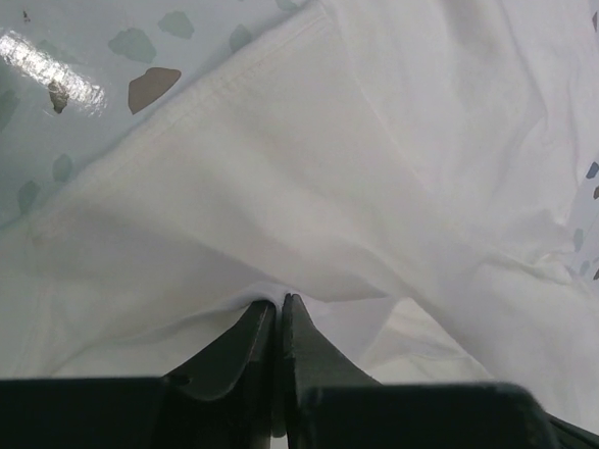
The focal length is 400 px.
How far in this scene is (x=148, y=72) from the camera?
6.82 inches

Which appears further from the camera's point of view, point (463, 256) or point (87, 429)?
point (463, 256)

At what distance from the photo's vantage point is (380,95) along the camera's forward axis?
218 mm

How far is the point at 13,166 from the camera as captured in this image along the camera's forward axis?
15.9 cm

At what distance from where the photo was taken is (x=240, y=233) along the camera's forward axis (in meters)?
0.198

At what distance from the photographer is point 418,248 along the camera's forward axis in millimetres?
244

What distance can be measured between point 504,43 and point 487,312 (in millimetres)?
178

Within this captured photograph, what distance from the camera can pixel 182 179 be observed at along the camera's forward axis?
0.603ft

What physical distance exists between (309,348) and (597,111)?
317 mm

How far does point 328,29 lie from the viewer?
20.1 cm

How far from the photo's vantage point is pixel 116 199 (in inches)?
6.81

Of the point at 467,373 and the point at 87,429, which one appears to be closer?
the point at 87,429

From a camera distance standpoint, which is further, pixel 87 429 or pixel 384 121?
pixel 384 121

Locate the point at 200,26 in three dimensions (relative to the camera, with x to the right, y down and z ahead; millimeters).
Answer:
(-44, -88, 178)

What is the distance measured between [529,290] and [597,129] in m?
0.131

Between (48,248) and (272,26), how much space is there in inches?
5.57

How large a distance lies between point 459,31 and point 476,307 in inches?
6.99

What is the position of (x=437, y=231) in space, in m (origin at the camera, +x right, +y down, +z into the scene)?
(0.086, 0.004, 0.248)

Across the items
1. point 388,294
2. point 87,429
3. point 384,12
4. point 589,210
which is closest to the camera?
point 87,429

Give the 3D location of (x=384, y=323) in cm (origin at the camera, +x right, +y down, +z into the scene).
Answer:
(5.1, 6.0, 23.8)

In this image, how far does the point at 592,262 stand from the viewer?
31.9 cm

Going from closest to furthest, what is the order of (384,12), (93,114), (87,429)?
(87,429)
(93,114)
(384,12)

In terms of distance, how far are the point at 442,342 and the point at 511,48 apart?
19.4 cm
